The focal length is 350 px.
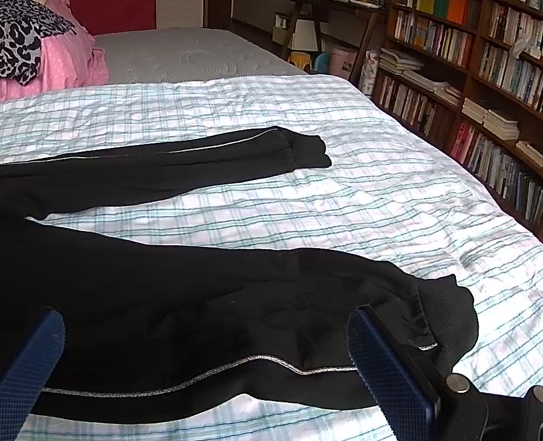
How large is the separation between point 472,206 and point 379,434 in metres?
0.391

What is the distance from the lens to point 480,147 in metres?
1.832

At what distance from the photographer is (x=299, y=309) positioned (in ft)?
0.957

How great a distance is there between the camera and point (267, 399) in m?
0.208

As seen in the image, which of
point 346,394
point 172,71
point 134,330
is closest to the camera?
point 346,394

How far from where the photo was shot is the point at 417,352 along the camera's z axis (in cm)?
8.5

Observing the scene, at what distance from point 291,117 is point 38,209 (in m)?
0.479

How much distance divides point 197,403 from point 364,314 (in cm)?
15.7

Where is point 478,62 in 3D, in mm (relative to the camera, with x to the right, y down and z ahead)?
(1286, -899, 1682)

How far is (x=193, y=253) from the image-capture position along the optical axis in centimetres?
33.7

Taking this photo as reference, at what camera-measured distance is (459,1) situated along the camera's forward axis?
5.453 ft

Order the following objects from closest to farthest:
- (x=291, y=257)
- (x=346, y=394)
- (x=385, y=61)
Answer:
(x=346, y=394)
(x=291, y=257)
(x=385, y=61)

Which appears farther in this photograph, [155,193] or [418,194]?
[418,194]

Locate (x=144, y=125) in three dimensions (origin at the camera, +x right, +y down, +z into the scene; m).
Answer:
(-0.223, -0.171, 0.581)

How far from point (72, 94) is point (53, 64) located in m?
0.437

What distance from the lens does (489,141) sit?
1.757m

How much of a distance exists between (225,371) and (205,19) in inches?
160.84

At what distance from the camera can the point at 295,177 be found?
1.619 feet

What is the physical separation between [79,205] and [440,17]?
2362mm

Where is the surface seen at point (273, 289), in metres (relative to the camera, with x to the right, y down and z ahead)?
(0.003, 0.061, 0.311)

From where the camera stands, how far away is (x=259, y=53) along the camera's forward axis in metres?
1.898

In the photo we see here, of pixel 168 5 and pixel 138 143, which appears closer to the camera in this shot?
pixel 138 143

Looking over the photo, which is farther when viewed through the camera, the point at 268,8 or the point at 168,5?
the point at 268,8
